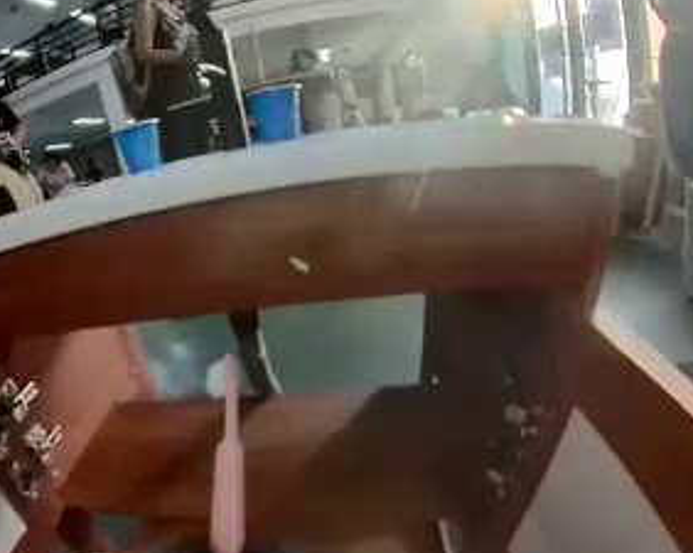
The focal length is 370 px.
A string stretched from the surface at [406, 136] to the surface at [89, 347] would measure 53 centimetres.
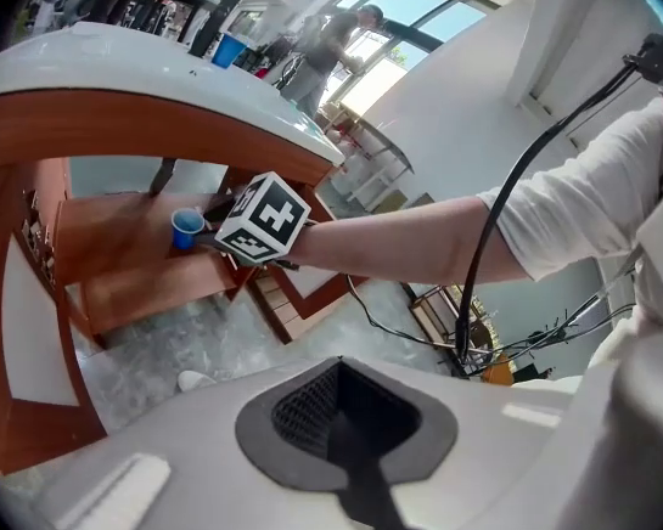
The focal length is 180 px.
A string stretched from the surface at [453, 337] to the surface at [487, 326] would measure 47 centimetres.
